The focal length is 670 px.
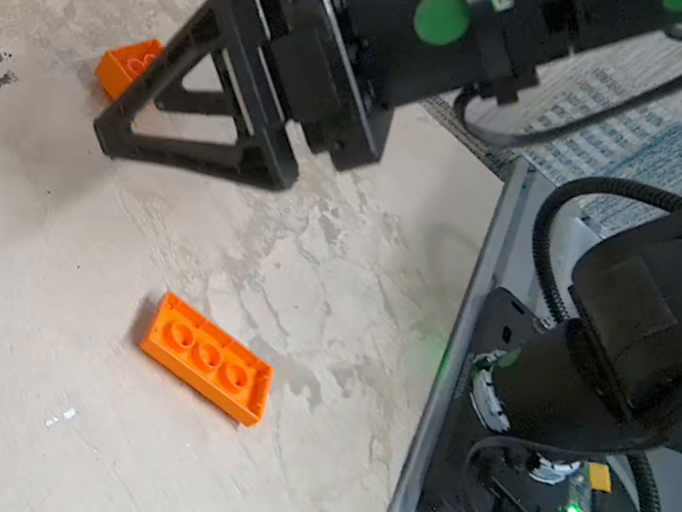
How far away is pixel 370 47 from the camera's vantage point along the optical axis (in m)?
0.244

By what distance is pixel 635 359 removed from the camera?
0.380 m

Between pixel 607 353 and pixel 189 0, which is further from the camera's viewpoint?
pixel 189 0

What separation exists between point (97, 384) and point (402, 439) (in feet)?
0.607

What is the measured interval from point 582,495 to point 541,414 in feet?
0.293

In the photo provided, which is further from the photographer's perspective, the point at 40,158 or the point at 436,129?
the point at 436,129

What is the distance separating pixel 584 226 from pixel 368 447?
15.89 inches

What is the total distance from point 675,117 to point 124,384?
54.4 centimetres

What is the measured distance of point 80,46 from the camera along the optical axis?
1.321 ft

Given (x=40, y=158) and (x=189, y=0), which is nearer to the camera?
(x=40, y=158)

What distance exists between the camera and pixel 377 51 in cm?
24.4

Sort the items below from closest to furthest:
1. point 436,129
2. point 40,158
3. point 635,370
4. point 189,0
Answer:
1. point 40,158
2. point 635,370
3. point 189,0
4. point 436,129

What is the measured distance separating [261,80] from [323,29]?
0.078ft

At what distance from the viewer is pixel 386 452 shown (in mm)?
405

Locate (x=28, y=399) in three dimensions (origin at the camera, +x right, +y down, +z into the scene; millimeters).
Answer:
(-128, 59, 267)

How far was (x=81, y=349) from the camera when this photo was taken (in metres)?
0.297

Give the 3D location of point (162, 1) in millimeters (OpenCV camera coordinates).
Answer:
(-128, -180, 492)

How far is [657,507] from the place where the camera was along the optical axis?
525 millimetres

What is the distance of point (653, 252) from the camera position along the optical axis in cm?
39.3

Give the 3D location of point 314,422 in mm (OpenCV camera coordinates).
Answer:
(-17, 80, 378)

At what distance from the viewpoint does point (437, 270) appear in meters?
0.539

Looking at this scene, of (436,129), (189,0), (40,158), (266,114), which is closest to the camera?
(266,114)

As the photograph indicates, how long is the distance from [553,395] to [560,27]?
235 mm
